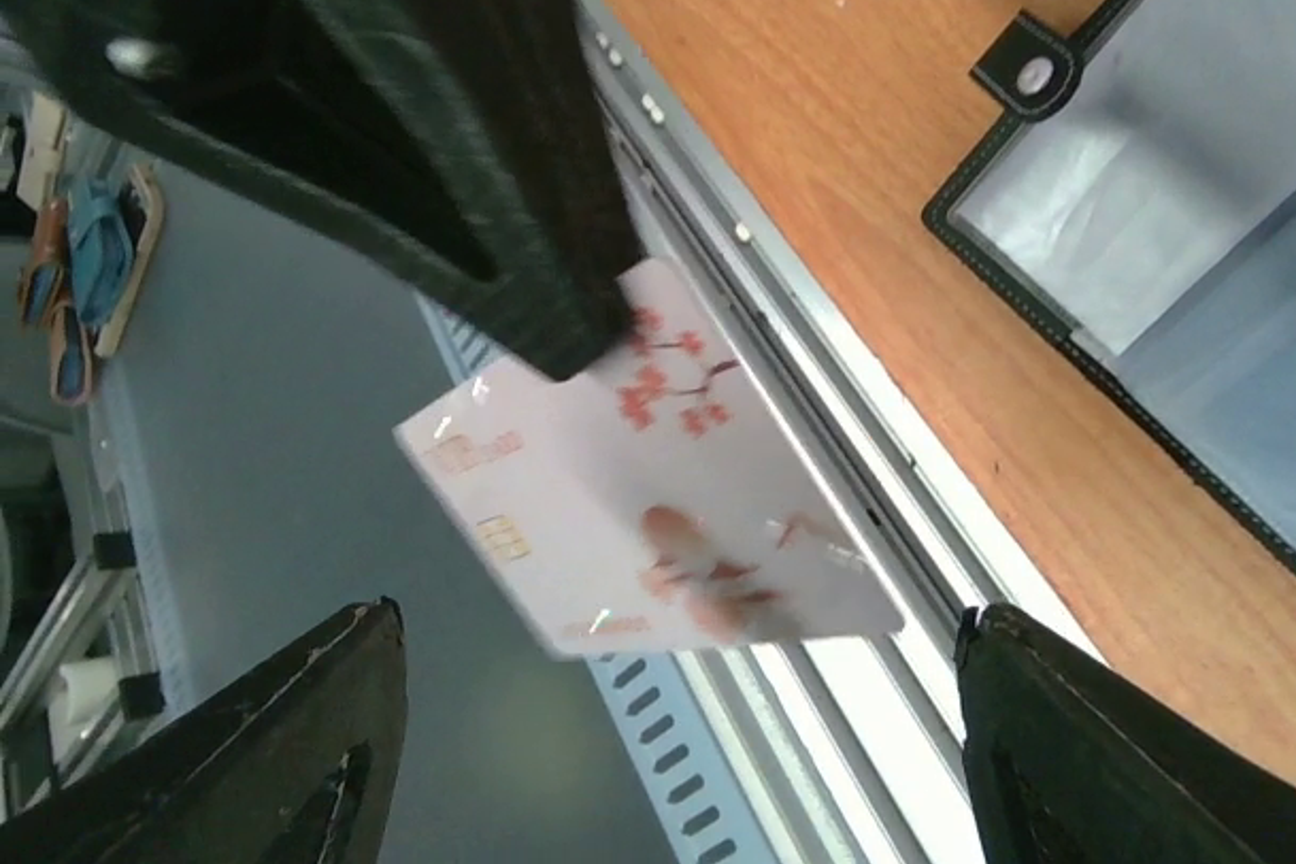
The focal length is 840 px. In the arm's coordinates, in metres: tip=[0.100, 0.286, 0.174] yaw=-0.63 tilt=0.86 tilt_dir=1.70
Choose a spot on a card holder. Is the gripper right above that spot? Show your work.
Card holder: pixel (1192, 228)
Going straight down, the gripper lands at: (773, 621)
Gap right in the image ≈ 0.036 m
Gap up in the image ≈ 0.077 m
Image right, in the arm's axes = (cos(yaw), sin(yaw)) = (cos(-0.63), sin(-0.63)) = (0.808, -0.589)
Image up, in the arm's axes = (-sin(yaw), cos(yaw)) = (0.589, 0.808)
Move = gap right × image right + gap up × image up = 0.036 × (0.808, -0.589) + 0.077 × (0.589, 0.808) = (0.074, 0.041) m
New position = tip + move = (0.100, 0.286) + (0.074, 0.041) = (0.174, 0.327) m
Length of the move = √(0.074² + 0.041²) = 0.085 m
Lined up (within 0.02 m)? 0.085 ≥ 0.02, so no
